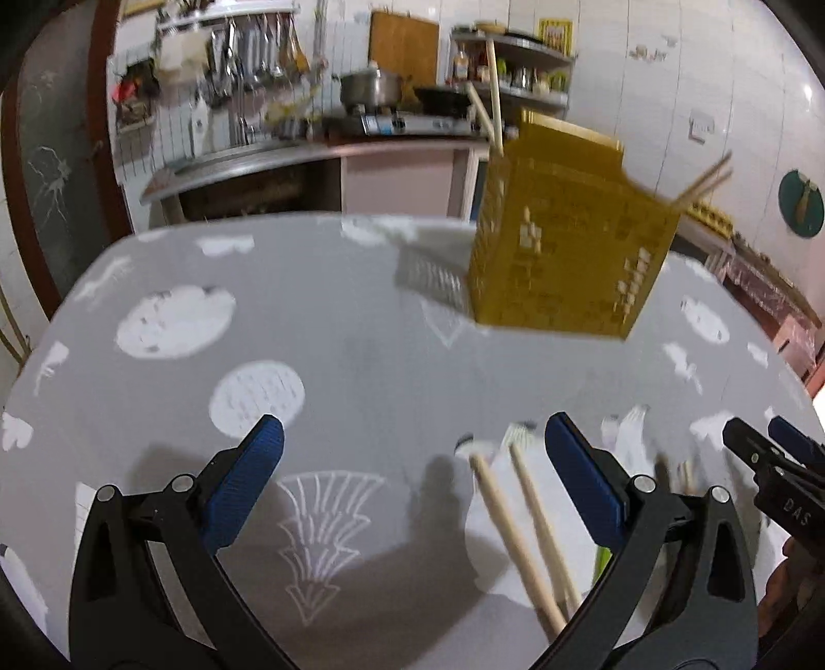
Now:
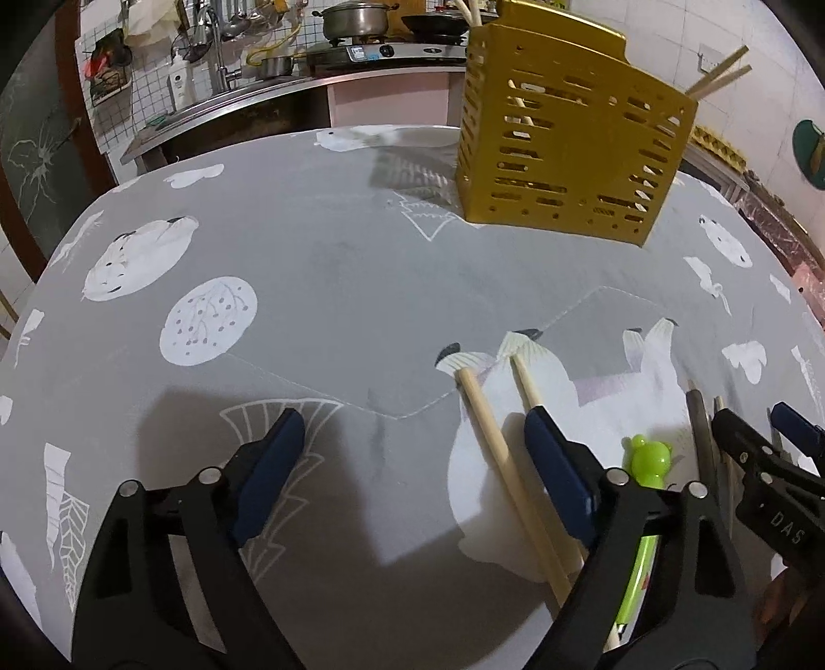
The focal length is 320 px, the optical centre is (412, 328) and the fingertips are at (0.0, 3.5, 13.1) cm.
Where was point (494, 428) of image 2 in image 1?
[499, 499]
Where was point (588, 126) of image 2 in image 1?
[585, 243]
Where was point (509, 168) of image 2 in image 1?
[517, 283]
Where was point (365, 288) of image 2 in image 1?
[396, 385]
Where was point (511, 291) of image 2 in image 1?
[512, 390]
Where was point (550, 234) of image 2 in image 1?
[546, 336]
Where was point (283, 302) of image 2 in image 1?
[324, 391]
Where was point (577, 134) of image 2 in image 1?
[575, 252]
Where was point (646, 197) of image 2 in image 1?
[630, 299]
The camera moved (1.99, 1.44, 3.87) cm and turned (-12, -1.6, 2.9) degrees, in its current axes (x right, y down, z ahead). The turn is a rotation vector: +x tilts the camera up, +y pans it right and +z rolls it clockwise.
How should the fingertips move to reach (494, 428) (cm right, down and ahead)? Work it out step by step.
Match in image 1: (499, 499)
Lens distortion: too large to triangulate
Depth by eye ≈ 11.6 cm
Right of the camera ≈ 3.1 cm
Down from the camera ≈ 3.8 cm
Offset = (right, down, depth) − fingertips = (3.1, 3.8, 11.6) − (0.0, 3.5, 13.1) = (3.1, 0.3, -1.5) cm
Between the fingers? maybe
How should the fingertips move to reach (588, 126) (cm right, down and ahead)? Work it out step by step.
Match in image 1: (585, 243)
Lens distortion: too large to triangulate
Depth by eye ≈ 13.8 cm
Right of the camera ≈ 10.3 cm
Down from the camera ≈ -11.9 cm
Offset = (right, down, depth) − fingertips = (10.3, -11.9, 13.8) − (0.0, 3.5, 13.1) = (10.3, -15.4, 0.7) cm
Between the fingers? no
